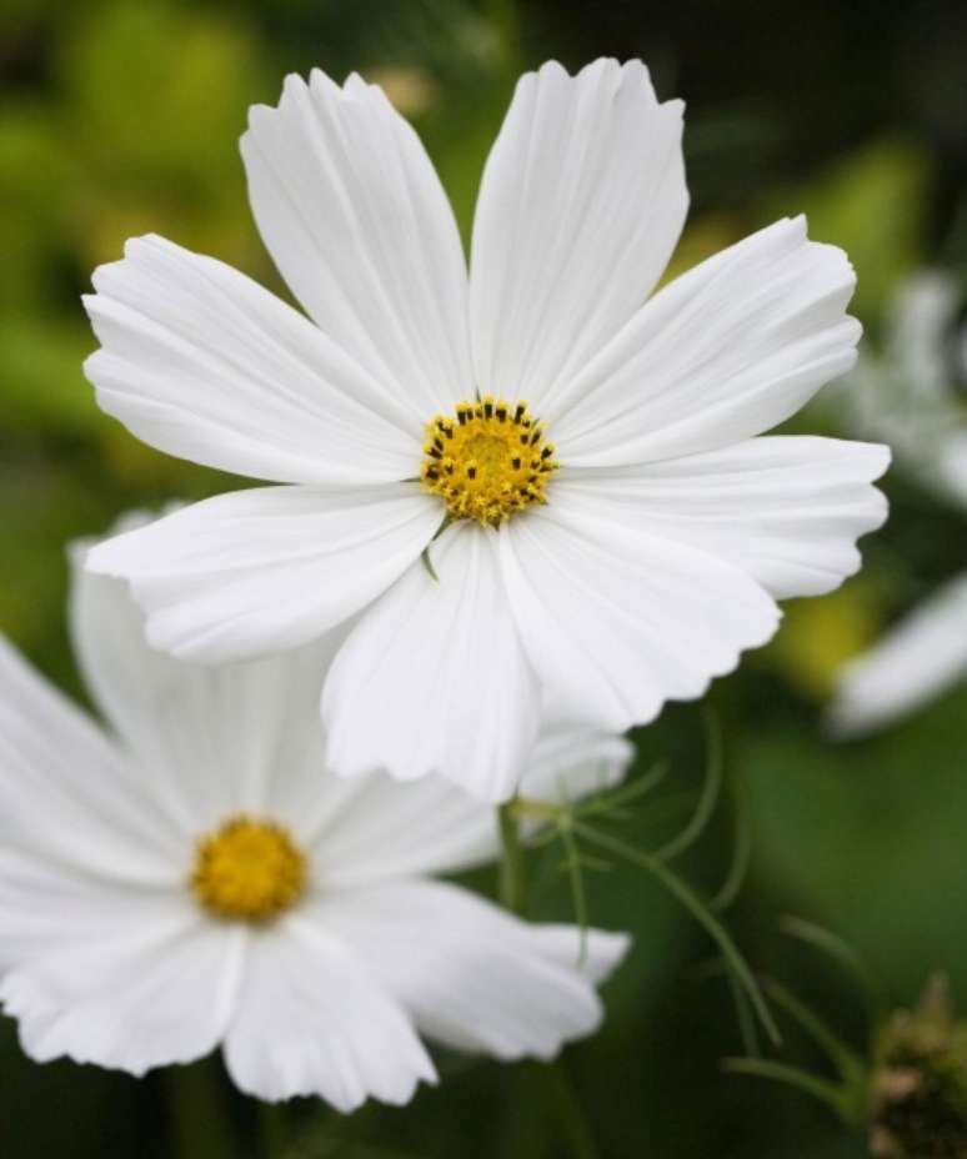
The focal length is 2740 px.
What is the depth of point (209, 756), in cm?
30.9
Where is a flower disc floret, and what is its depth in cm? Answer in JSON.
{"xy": [487, 460], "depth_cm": 26.5}
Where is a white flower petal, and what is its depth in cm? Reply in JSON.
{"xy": [267, 566], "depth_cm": 25.0}
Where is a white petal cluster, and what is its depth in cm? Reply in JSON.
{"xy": [436, 341], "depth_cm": 27.0}
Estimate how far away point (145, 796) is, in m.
0.31
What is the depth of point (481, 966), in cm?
27.6
